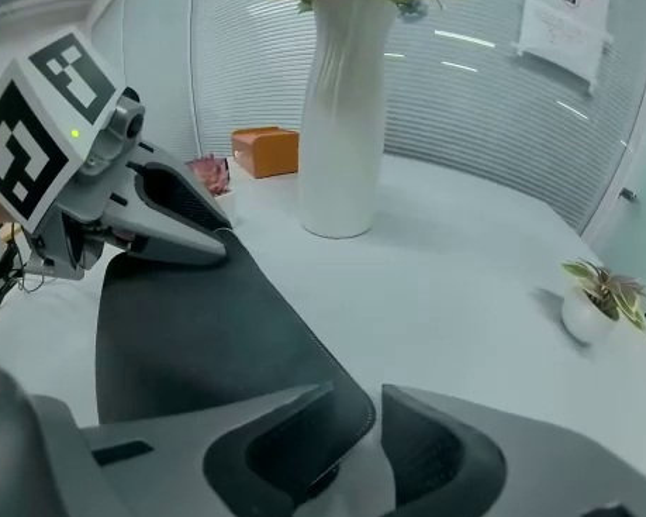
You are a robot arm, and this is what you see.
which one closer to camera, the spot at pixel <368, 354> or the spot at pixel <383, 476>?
The closer one is the spot at pixel <383, 476>.
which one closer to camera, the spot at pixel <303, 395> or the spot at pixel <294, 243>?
The closer one is the spot at pixel <303, 395>.
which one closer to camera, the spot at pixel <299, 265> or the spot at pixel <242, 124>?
The closer one is the spot at pixel <299, 265>.
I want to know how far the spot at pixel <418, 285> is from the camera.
Estimated at 0.182m.
